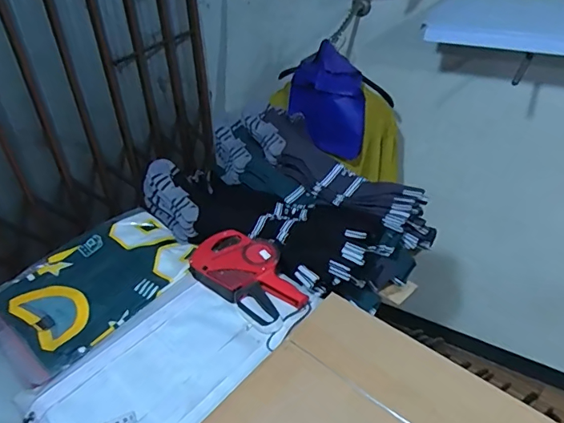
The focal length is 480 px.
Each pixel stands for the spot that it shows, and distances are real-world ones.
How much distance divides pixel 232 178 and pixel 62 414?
636mm

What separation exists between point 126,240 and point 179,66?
1.439 m

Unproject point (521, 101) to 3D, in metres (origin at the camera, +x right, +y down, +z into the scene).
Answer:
(0.751, -0.347, 1.565)

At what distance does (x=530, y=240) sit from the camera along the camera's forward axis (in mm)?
1790

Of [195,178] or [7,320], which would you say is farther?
[195,178]

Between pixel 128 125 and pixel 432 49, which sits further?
pixel 128 125

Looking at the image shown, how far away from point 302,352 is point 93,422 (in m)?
0.327

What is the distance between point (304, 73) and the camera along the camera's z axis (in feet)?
4.866

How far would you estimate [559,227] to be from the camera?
173.4 cm

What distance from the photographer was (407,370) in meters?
0.710

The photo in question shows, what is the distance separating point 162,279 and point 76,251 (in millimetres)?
217

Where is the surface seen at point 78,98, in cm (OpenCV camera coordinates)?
(-92.2, -50.9, 209.1)

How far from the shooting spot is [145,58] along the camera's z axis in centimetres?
207.3

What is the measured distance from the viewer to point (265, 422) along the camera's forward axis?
2.214ft

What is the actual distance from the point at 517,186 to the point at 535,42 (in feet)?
1.575

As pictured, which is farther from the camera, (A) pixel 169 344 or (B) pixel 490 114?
(B) pixel 490 114

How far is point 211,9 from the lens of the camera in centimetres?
207.5

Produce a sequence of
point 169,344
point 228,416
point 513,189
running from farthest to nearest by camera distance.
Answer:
point 513,189 → point 169,344 → point 228,416

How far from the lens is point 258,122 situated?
1253 mm

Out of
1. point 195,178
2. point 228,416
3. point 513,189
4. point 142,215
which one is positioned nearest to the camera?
point 228,416

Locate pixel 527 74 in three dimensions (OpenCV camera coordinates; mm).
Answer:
(737, -412, 1503)

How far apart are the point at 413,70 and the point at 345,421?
1334mm

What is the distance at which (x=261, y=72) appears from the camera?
2.001 metres
